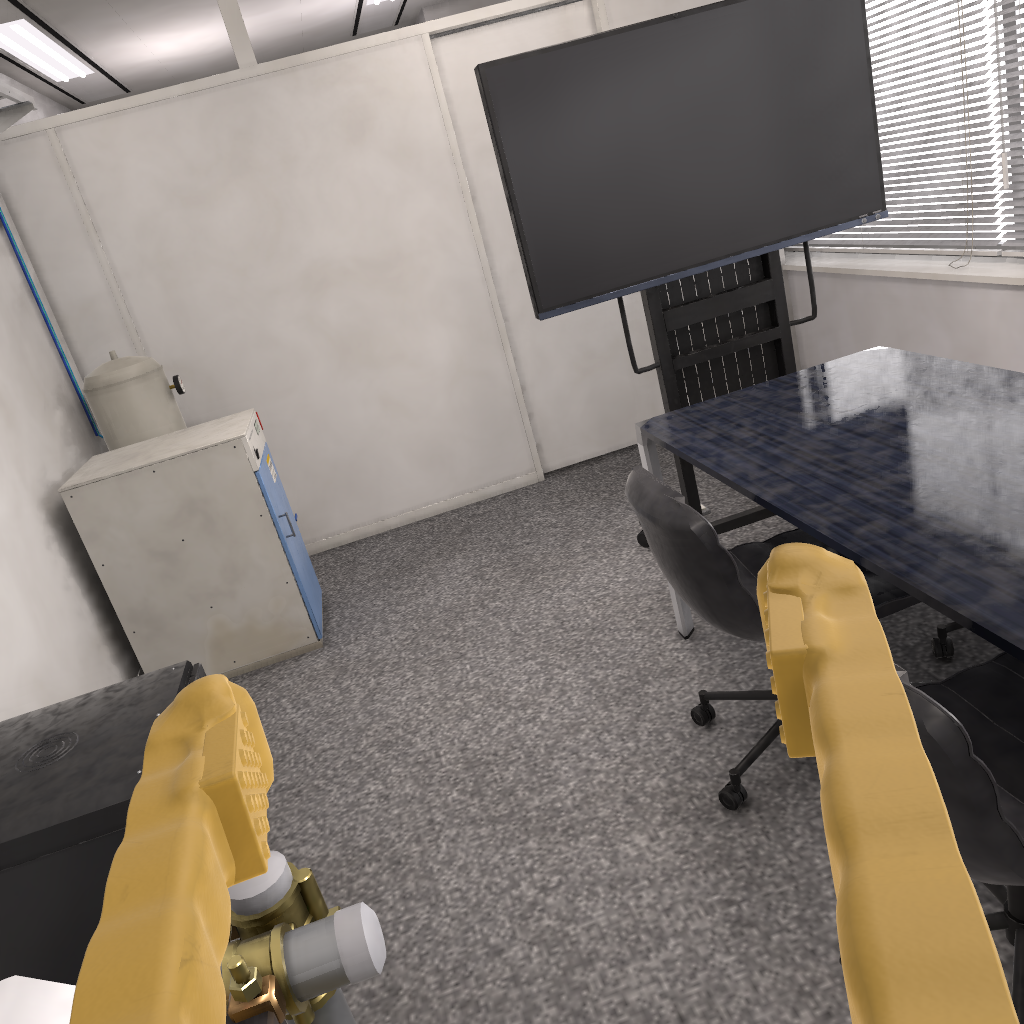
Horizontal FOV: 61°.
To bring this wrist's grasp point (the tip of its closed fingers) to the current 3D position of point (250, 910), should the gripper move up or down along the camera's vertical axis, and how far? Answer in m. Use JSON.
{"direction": "down", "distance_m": 0.273}

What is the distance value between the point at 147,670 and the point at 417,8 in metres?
4.292

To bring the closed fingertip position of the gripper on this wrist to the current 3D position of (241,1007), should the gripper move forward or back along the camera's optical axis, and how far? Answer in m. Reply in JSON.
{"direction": "forward", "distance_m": 0.413}

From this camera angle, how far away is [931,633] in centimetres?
247.8

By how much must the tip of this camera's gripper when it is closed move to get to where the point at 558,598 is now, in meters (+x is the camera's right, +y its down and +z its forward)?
(0.175, 0.294, 3.112)

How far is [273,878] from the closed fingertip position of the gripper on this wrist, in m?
0.590

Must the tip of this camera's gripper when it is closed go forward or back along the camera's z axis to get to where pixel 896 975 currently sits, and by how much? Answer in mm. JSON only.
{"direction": "back", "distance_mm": 100}

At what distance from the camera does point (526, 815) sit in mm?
2208

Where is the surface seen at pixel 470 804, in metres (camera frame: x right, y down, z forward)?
(-0.109, 0.769, 2.304)

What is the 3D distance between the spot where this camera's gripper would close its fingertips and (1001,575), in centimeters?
138.9

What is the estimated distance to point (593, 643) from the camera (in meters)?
2.910

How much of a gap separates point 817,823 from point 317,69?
3.570 metres

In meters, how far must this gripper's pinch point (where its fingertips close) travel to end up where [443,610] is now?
3.304

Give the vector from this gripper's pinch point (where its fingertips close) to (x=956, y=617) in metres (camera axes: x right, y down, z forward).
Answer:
(0.653, 0.125, 1.117)

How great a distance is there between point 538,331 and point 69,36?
253.1cm

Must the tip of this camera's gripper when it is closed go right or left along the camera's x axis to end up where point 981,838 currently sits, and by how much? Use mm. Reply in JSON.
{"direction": "right", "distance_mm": 577}

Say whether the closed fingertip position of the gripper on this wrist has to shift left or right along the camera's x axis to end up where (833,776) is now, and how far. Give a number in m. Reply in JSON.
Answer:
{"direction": "right", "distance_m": 0.037}

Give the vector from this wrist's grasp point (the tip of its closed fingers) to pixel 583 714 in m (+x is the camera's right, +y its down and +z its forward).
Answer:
(0.208, 0.559, 2.379)

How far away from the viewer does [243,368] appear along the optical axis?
4123mm

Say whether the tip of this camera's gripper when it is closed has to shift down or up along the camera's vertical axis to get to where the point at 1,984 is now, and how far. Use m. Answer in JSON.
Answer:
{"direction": "down", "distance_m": 0.244}
